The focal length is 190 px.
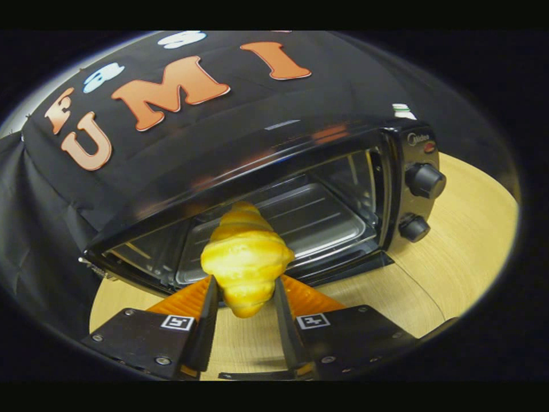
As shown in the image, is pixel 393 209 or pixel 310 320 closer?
pixel 310 320

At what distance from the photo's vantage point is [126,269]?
6.21 inches

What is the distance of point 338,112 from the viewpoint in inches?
25.26

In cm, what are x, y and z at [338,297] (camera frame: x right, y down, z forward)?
(8.2, 12.3, 18.9)

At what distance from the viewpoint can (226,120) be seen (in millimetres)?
625

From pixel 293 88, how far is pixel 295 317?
76.5 cm

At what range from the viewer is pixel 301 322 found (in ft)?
0.227

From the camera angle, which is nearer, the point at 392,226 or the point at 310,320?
the point at 310,320

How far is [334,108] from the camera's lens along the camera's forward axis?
63.2cm

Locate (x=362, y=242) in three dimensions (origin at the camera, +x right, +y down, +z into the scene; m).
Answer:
(0.106, 0.047, 0.200)

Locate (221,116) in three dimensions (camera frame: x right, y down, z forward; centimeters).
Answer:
(-18.7, -39.3, 61.2)

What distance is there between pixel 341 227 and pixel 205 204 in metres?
0.156

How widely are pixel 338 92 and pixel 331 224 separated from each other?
695mm

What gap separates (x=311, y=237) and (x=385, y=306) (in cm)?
13.6

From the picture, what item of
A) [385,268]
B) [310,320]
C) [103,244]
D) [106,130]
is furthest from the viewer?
[106,130]

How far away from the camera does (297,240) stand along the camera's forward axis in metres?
0.221

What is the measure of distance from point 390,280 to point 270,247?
0.556ft

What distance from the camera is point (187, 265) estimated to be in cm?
23.7

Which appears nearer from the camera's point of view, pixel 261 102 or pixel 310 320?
pixel 310 320

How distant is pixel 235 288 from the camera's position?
4.74 inches

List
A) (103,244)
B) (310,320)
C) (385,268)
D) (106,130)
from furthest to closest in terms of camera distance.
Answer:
(106,130)
(385,268)
(103,244)
(310,320)

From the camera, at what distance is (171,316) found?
0.064m

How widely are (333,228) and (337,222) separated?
0.010 meters
